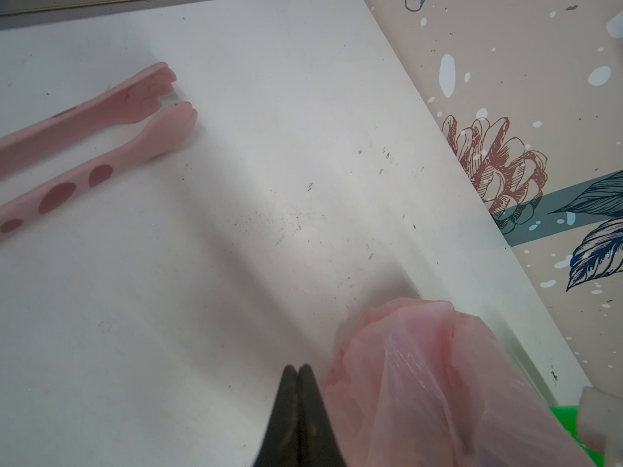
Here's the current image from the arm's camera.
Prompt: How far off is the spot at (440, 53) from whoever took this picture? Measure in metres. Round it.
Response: 0.47

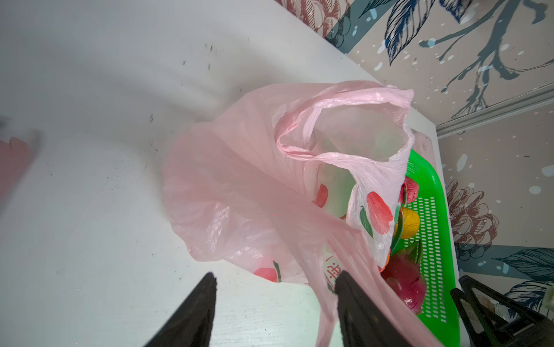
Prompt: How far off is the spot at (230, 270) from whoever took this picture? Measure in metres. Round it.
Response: 0.28

